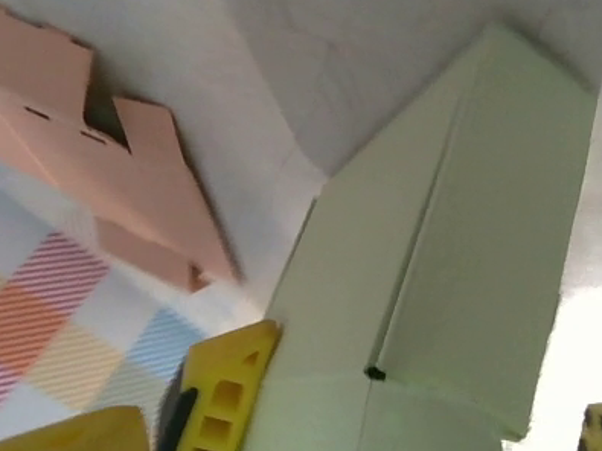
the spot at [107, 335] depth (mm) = 819
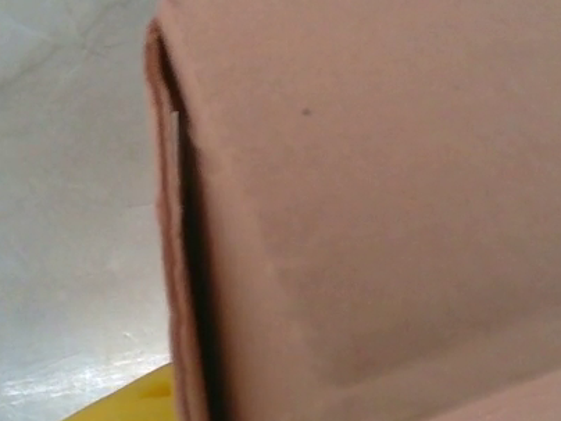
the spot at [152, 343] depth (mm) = 238
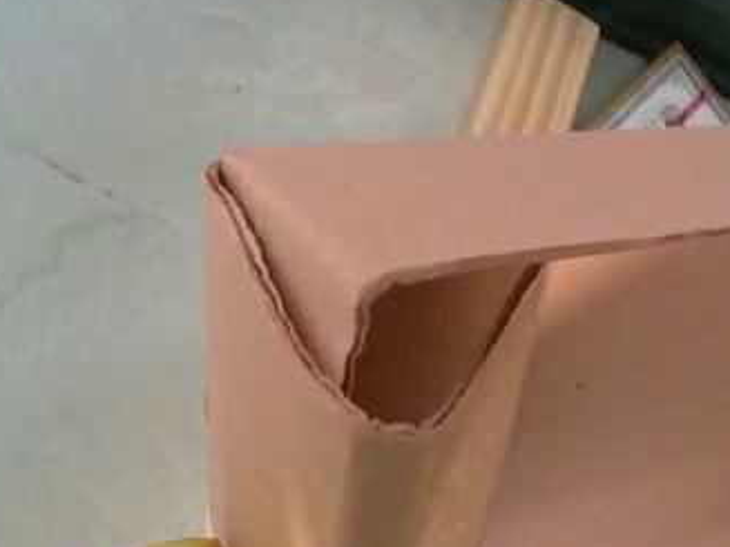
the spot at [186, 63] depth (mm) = 241
